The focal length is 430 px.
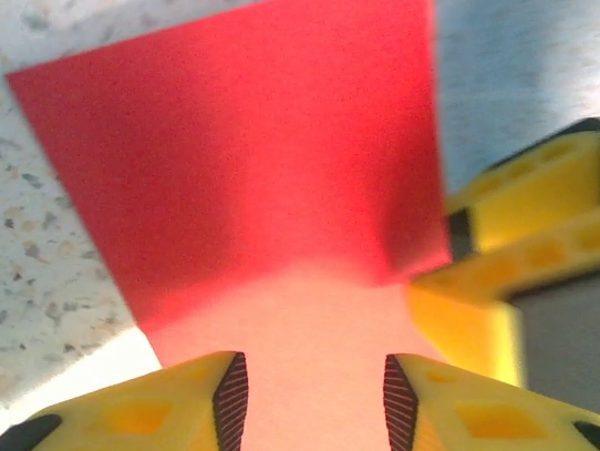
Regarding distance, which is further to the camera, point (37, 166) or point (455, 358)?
point (455, 358)

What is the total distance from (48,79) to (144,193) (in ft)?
0.10

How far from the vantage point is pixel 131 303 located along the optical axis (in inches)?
4.10

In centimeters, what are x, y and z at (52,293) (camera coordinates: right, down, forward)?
(-5.4, 1.5, 9.5)

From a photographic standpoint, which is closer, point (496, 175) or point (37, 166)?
point (37, 166)

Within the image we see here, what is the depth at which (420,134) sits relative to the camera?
0.13 metres

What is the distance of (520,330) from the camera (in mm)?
89

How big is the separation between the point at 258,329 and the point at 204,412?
0.06 metres

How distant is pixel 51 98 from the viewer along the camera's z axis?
86 mm

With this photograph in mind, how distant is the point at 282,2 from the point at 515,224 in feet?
0.31

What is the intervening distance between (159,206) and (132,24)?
0.131ft

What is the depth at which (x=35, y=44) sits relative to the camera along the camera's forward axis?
0.08 metres

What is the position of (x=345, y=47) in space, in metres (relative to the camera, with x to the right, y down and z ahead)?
(0.012, -0.047, 0.113)

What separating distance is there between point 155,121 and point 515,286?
87 mm

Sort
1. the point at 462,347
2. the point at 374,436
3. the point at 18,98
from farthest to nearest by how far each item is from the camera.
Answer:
1. the point at 374,436
2. the point at 462,347
3. the point at 18,98

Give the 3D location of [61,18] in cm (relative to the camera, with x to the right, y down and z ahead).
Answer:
(-4.7, -4.1, 8.5)

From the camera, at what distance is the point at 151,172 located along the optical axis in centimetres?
9.9

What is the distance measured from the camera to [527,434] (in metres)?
0.06

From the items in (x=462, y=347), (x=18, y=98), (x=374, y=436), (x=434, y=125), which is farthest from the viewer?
(x=374, y=436)

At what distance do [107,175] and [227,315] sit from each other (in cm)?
4.7

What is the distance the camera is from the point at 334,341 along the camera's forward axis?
0.14 metres

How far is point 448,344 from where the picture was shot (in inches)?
4.41
